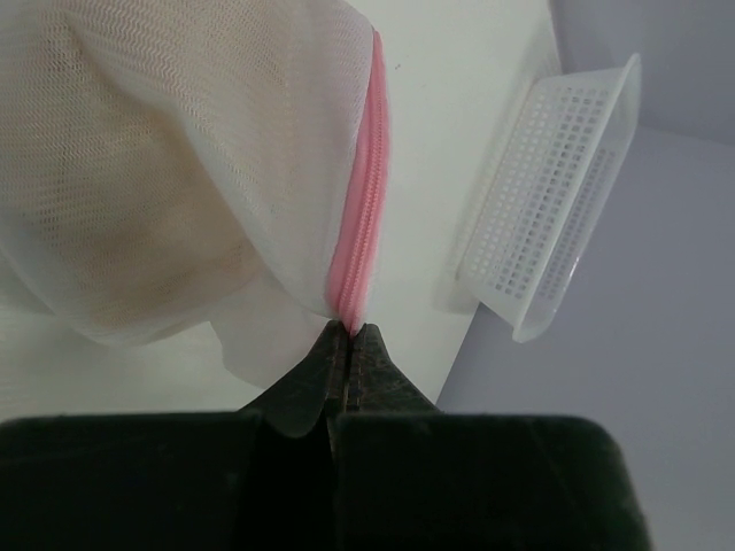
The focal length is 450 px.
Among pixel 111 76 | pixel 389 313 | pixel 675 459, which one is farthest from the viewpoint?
pixel 675 459

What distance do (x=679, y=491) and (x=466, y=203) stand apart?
0.508m

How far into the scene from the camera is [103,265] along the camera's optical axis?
19.1 centimetres

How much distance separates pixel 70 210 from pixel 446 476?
0.639 feet

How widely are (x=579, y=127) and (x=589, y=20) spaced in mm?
141

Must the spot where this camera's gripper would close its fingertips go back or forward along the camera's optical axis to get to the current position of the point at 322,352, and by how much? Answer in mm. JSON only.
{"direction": "back", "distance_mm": 38}

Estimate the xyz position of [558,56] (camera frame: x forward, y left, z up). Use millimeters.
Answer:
(583, -246, 295)

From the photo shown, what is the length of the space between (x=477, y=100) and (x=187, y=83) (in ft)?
1.132

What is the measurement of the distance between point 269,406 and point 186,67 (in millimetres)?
140

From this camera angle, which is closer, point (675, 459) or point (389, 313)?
point (389, 313)

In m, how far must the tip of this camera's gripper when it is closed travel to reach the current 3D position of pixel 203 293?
0.110

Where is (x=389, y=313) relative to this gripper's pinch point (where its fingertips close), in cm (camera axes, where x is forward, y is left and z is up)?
(31.9, -2.6, -1.7)

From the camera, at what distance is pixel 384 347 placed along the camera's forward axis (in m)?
0.118

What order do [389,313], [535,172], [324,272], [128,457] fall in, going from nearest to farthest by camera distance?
[128,457], [324,272], [389,313], [535,172]

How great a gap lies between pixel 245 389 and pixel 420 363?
33.1cm

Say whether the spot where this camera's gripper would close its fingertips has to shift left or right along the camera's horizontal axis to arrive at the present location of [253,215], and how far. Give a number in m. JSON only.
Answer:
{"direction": "left", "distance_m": 0.039}

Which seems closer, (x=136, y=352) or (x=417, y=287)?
(x=136, y=352)

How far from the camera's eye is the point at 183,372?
26.5 centimetres

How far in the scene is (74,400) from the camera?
0.214 meters

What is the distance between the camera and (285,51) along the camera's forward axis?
176 millimetres

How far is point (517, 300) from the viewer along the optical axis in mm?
518

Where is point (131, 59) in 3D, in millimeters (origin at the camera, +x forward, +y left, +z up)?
(159, 85, 80)

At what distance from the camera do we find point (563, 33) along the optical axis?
0.552 m

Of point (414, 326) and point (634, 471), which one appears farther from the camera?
point (634, 471)

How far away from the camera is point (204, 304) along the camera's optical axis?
0.764 ft

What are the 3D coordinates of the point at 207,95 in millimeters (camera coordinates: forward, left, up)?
(167, 61, 70)

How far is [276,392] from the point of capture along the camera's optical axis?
8.8cm
